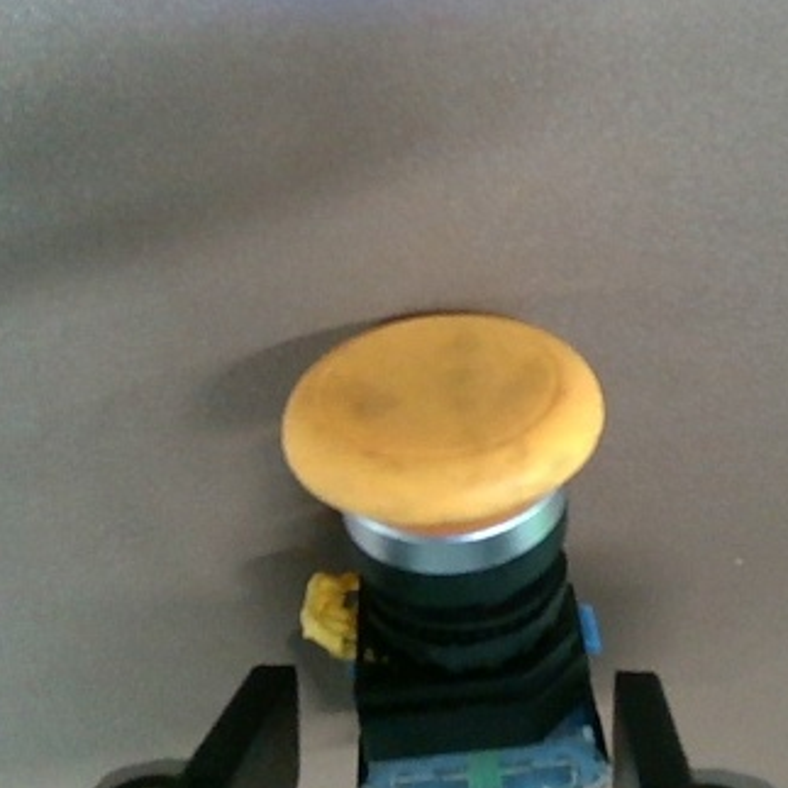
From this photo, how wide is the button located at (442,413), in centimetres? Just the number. 3.9
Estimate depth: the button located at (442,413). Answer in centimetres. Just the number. 11.1
